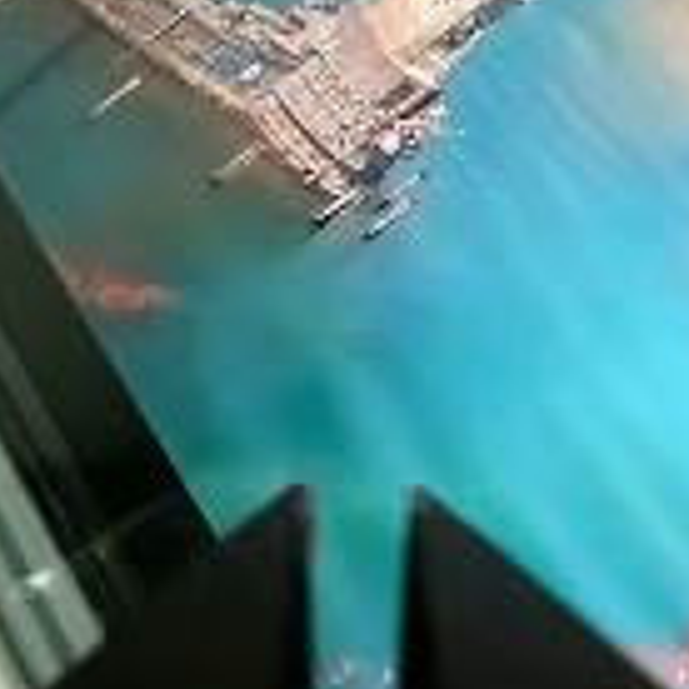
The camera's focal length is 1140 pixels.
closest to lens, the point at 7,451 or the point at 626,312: the point at 626,312
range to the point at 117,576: 491mm
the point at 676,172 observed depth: 467mm
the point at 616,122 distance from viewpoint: 482mm
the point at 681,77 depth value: 480mm
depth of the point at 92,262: 548mm
